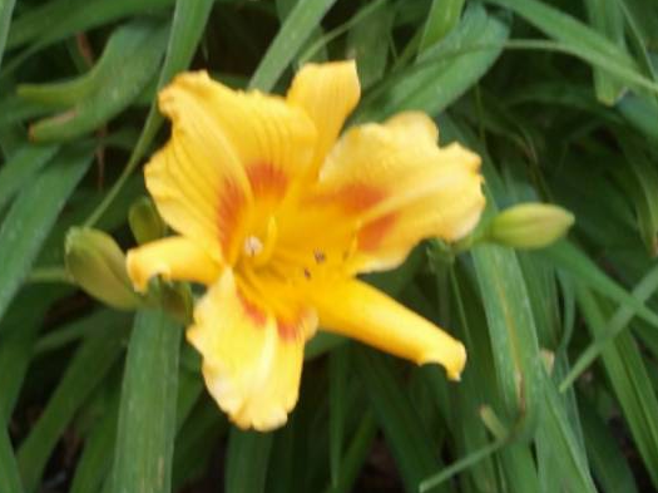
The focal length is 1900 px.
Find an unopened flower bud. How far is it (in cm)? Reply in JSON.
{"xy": [99, 267], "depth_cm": 46.5}
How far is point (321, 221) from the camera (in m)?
0.501
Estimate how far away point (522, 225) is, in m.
0.504
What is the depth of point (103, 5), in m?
0.570
